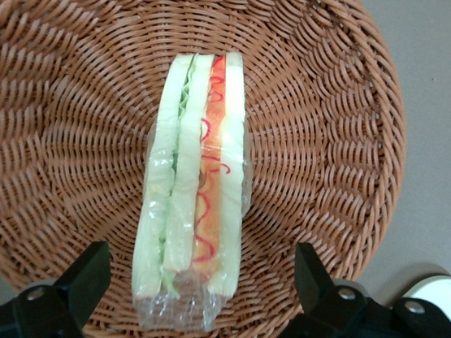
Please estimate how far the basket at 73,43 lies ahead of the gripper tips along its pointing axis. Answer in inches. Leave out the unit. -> 3.3
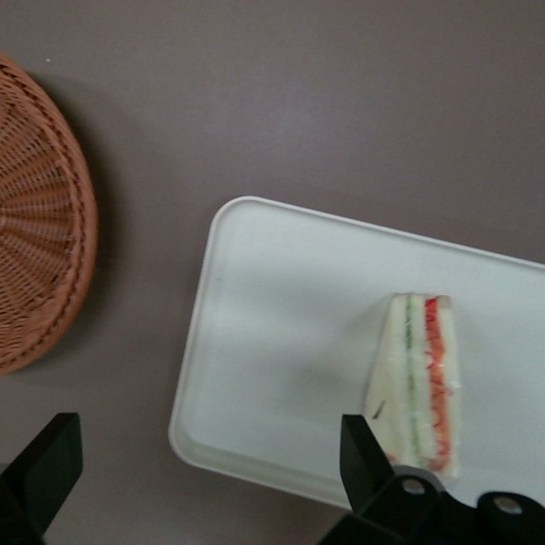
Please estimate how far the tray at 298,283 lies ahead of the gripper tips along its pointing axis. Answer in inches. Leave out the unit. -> 9.3
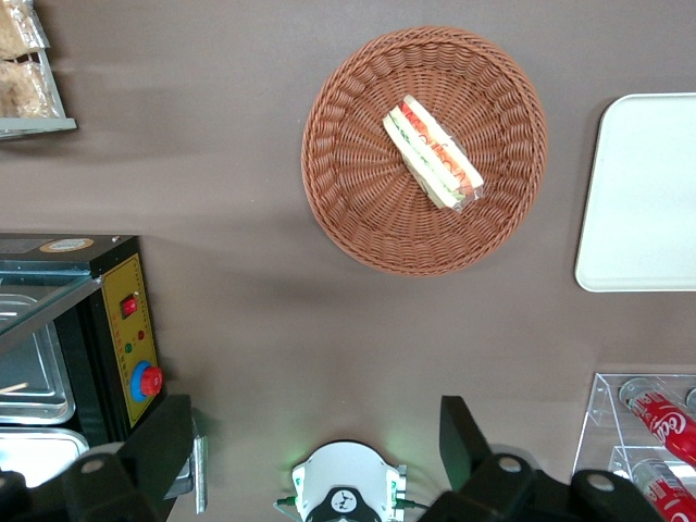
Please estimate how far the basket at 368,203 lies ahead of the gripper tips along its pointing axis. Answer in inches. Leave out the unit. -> 16.7
